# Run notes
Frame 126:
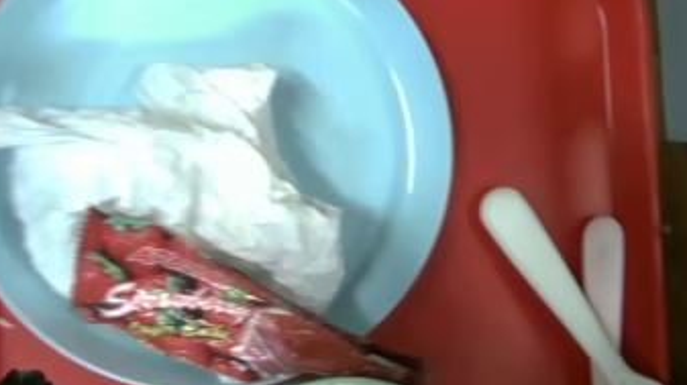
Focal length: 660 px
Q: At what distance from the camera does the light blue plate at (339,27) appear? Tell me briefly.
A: 0.278m.
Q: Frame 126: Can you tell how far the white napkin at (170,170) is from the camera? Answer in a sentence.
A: I'd say 0.227m.
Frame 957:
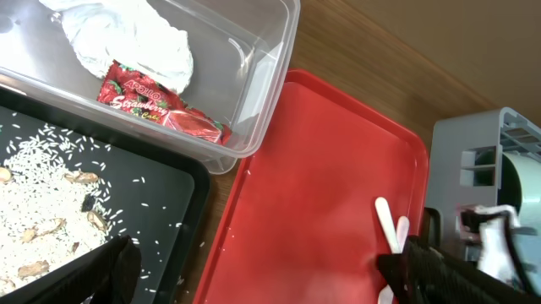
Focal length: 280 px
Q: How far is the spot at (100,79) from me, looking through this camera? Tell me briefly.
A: Somewhere near 0.284m.
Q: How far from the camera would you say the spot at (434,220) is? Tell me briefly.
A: Around 0.437m.
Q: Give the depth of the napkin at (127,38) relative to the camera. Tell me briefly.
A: 0.267m from the camera.
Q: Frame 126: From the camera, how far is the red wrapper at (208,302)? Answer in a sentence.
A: It's roughly 0.246m from the lens.
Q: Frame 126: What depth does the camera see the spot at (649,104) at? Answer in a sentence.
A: It's 0.307m away.
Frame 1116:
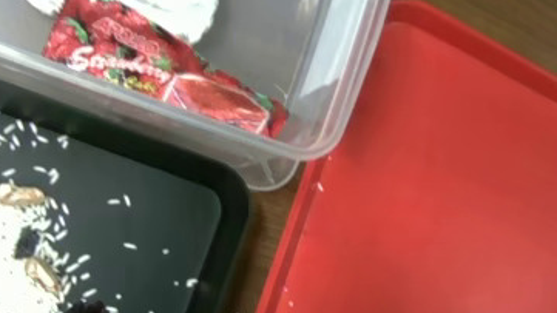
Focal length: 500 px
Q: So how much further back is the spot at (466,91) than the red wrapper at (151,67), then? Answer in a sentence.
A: I'd say 0.073m.
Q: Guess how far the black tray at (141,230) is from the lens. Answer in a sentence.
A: Its depth is about 0.307m.
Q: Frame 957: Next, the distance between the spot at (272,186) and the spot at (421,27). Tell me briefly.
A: Roughly 0.374m.
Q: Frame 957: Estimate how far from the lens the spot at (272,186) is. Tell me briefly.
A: 0.346m from the camera.
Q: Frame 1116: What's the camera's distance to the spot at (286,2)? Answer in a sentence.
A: The depth is 0.349m.
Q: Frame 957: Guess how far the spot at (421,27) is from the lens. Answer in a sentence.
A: I'd estimate 0.458m.
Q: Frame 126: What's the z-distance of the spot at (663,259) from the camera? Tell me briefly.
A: Roughly 0.314m from the viewpoint.
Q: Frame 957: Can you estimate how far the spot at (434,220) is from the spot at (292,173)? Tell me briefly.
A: About 0.262m, straight-line.
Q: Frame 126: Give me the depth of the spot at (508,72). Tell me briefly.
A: Approximately 0.303m.
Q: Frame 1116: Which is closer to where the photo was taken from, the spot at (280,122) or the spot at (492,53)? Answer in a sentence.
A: It's the spot at (280,122).
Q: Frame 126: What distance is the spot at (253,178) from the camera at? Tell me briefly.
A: 0.233m.
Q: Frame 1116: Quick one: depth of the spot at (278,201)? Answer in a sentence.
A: That's 0.330m.
